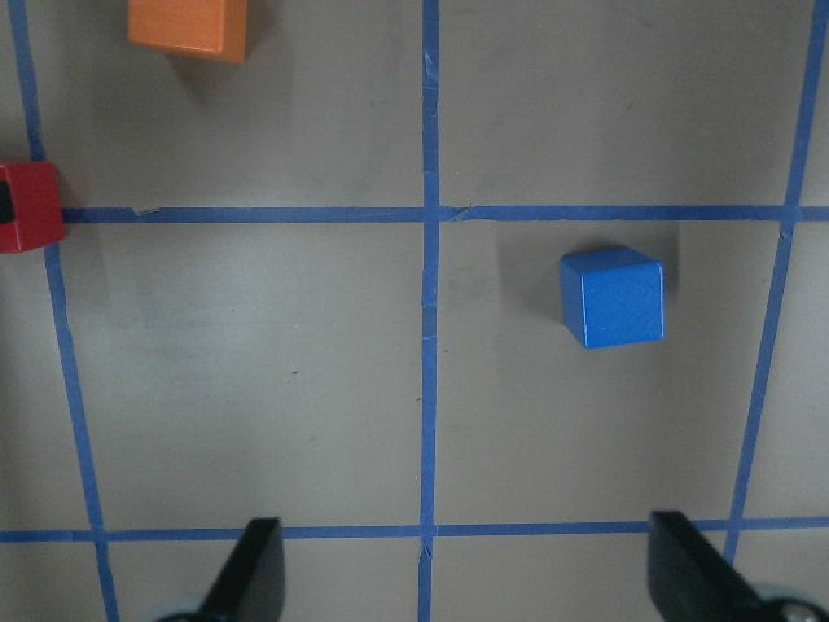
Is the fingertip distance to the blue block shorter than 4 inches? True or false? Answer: False.
